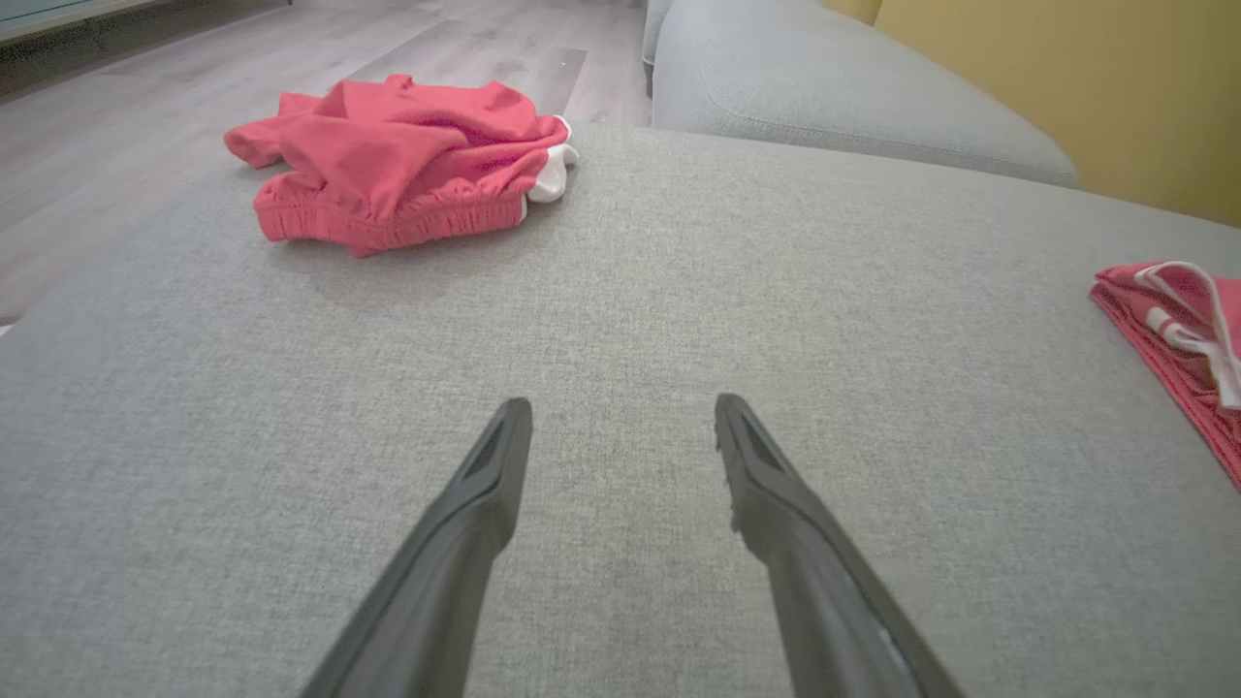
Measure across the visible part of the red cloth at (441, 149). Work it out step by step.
Physical span ≈ 17.9 cm
Edge pixels: (263, 186), (565, 125)
Apparent span = √((565 - 263)² + (186 - 125)²) = 308 px
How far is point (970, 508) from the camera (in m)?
0.17
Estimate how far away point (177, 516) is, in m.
0.14
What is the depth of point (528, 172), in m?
0.24
